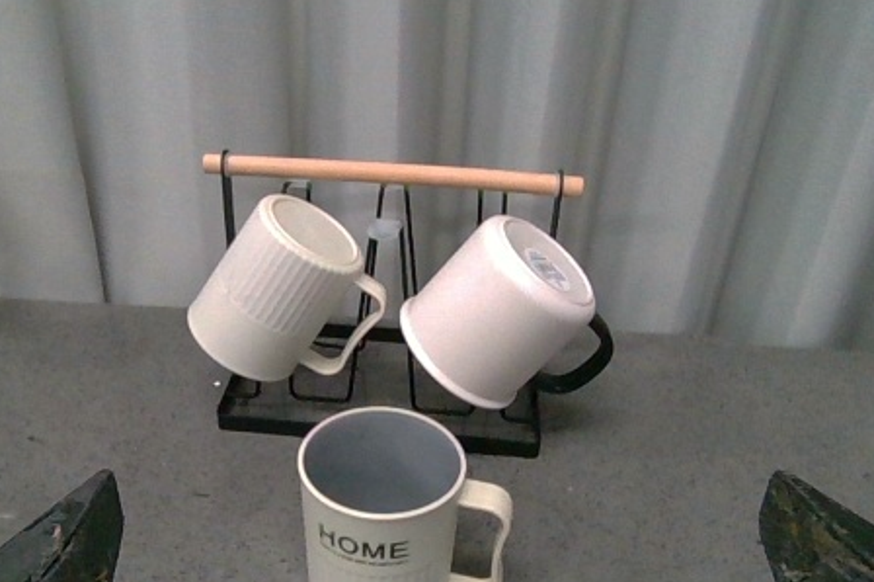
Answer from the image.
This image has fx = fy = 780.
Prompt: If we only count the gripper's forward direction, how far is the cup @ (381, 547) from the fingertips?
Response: Around 0.184 m forward.

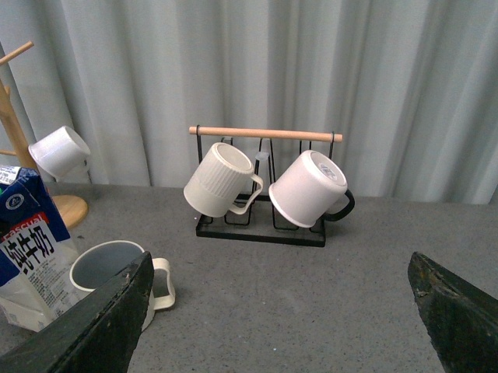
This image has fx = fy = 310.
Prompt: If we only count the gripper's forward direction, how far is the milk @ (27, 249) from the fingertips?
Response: Around 0.161 m forward.

